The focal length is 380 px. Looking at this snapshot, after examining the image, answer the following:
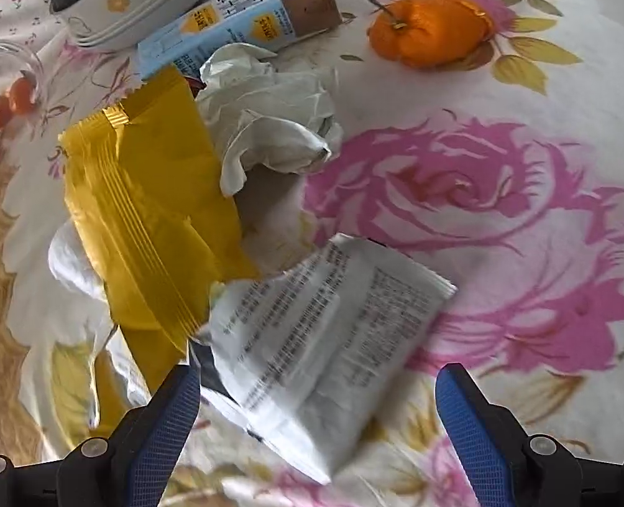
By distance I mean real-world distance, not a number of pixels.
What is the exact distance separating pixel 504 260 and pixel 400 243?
0.147 ft

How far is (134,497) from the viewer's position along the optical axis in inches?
2.39

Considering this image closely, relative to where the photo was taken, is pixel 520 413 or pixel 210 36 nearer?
pixel 520 413

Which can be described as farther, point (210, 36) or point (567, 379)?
point (210, 36)

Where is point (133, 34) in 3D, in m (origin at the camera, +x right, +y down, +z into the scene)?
(-0.138, -0.170, 0.238)

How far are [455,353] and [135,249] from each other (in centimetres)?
12.5

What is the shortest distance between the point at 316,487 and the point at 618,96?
0.251m

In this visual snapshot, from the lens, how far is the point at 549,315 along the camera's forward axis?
0.132 m

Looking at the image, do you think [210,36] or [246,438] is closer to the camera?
[246,438]

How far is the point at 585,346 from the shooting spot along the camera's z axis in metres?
0.123

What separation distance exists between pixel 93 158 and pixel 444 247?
141mm

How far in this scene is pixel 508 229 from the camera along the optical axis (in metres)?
0.147

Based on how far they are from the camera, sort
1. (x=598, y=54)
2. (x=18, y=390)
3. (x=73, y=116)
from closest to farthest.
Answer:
(x=598, y=54) < (x=18, y=390) < (x=73, y=116)

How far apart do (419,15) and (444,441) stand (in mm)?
195

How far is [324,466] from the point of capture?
13.6 centimetres

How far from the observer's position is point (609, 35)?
157 millimetres

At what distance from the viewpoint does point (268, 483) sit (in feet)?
0.483

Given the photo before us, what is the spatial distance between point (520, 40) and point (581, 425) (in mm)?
201

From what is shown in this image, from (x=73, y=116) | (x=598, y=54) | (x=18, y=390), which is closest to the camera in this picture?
(x=598, y=54)

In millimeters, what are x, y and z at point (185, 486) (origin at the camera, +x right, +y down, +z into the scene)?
(-63, 114, 156)

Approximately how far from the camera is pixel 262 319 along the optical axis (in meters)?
0.124

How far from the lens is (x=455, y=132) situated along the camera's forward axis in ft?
0.545

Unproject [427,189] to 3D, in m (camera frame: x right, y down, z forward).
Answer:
(0.051, -0.029, 0.162)
